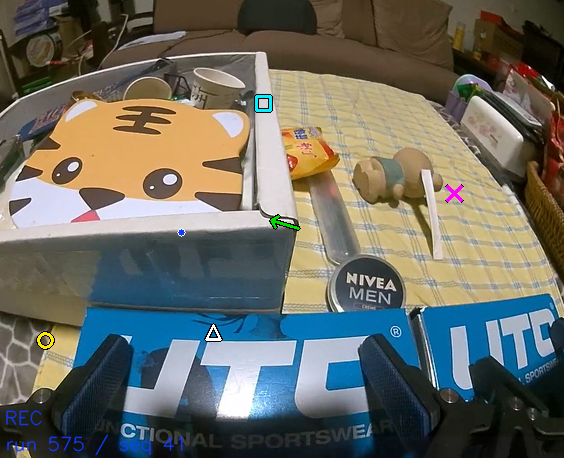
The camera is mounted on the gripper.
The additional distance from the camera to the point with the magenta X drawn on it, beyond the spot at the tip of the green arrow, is 8.8 inches.
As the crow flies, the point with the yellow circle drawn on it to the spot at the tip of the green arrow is 7.5 inches.
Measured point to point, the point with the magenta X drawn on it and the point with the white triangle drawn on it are 13.4 inches apart.
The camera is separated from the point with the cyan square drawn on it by 6.2 inches.
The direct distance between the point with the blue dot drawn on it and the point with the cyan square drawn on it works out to 4.4 inches.
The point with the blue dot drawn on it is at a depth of 3.3 inches.
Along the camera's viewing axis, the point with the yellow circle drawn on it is 5.3 inches out.
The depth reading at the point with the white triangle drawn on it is 4.3 inches.
